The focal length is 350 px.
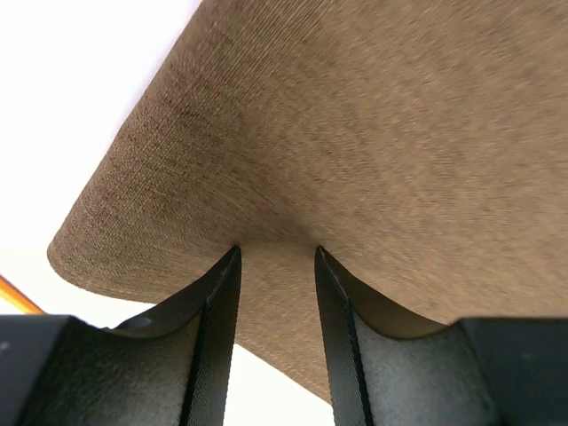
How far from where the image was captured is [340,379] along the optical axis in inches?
3.50

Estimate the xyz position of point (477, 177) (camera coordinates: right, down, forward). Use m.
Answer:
(0.076, -0.014, 0.135)

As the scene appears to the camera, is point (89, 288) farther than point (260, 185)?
Yes

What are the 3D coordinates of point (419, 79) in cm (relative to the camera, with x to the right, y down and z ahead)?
(4.5, -4.5, 11.5)

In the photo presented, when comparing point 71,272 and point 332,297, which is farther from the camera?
point 71,272

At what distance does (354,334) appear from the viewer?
0.239 ft

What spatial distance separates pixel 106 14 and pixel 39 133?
0.057m

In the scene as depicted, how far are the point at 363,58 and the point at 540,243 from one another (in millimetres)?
111

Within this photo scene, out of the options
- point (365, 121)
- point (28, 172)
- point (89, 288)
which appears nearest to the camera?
point (365, 121)

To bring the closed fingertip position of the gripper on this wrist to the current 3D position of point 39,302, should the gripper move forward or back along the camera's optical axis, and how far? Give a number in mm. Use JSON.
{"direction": "forward", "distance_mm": 40}

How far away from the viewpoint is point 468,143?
0.126 m

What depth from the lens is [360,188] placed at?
141 millimetres

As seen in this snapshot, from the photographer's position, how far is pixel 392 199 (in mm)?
143

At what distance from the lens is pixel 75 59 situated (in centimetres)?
12.2

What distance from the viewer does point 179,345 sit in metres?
0.061

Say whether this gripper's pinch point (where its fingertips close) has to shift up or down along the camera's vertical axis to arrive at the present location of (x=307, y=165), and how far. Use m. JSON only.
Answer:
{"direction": "up", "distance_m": 0.038}

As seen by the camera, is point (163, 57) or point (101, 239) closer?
point (163, 57)

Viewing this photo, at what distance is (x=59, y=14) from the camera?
115 millimetres

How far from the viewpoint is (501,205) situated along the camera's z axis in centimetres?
14.2

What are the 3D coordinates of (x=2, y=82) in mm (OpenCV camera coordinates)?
(-105, -50, 129)

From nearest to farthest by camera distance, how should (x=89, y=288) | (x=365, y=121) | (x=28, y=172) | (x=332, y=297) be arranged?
(x=332, y=297) → (x=365, y=121) → (x=28, y=172) → (x=89, y=288)

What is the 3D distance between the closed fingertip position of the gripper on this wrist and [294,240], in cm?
1.2

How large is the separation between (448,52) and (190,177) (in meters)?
0.103

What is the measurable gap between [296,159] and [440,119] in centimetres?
5.3

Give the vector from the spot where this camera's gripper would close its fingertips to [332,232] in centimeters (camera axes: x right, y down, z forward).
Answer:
(2.4, -1.1, 0.3)

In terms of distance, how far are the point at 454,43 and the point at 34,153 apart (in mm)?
164

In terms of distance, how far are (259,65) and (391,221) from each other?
0.082 m
